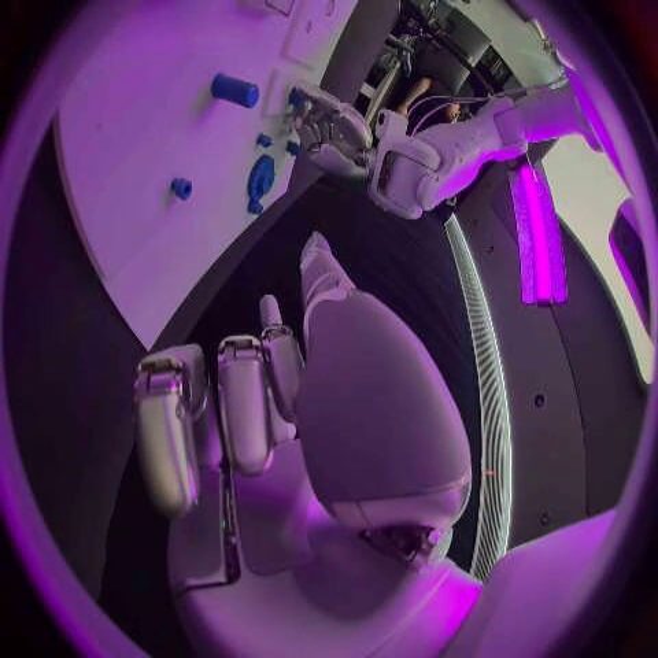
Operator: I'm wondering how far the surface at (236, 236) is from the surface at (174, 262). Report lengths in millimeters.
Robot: About 149 millimeters apart.
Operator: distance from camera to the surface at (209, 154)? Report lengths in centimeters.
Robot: Close to 12.6 centimeters.
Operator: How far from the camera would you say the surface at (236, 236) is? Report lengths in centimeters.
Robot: Maybe 29.2 centimeters.
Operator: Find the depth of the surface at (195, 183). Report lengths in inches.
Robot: It's roughly 5.2 inches from the lens.
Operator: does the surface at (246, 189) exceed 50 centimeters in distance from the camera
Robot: nope
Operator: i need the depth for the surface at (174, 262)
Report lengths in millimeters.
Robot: The depth is 161 millimeters.
